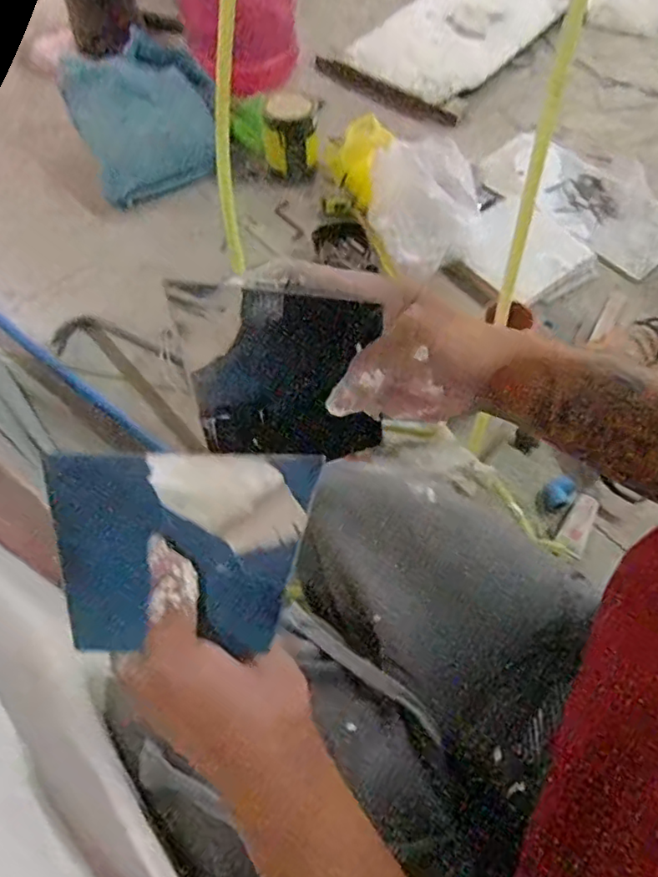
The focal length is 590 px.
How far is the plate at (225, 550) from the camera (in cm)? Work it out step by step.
Endpoints: (44, 465), (323, 465)
Actual size ≈ 13.6 cm
Apparent size = 323 - 44 = 279 px
Distance = focal length · actual size / apparent size = 590 · 13.6 / 279 = 28.8 cm
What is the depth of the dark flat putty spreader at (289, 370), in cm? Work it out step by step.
Endpoints: (165, 290), (416, 292)
Actual size ≈ 12.8 cm
Apparent size = √((416 - 165)² + (292 - 290)²) = 251 px
Distance = focal length · actual size / apparent size = 590 · 12.8 / 251 = 30.1 cm
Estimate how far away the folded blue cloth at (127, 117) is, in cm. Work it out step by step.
Endpoints: (131, 27), (197, 181)
Actual size ≈ 32.1 cm
Apparent size = √((197 - 131)² + (181 - 27)²) = 168 px
Distance = focal length · actual size / apparent size = 590 · 32.1 / 168 = 112.7 cm
